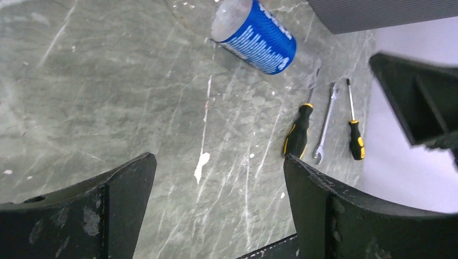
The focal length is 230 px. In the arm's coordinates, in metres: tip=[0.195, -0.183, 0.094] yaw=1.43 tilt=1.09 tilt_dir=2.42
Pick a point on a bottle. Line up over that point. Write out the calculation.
Bottle: pixel (236, 21)
Spot straight below the gripper: (152, 146)
Offset right in the picture ≈ 0.058 m
Offset up in the picture ≈ 0.114 m
Picture right, in the arm's axes = (cos(yaw), sin(yaw)) = (cos(1.43), sin(1.43)) = (0.140, 0.990)
Picture up, in the arm's axes = (-sin(yaw), cos(yaw)) = (-0.990, 0.140)
Move = offset right × picture right + offset up × picture up = 0.058 × (0.140, 0.990) + 0.114 × (-0.990, 0.140) = (-0.105, 0.073) m
Goal = tip + move = (0.195, -0.183) + (-0.105, 0.073) = (0.090, -0.110) m
Distance to move = √((-0.105)² + 0.073²) = 0.128 m
Lined up to begin with (within 0.02 m)? 0.128 ≥ 0.02, so no
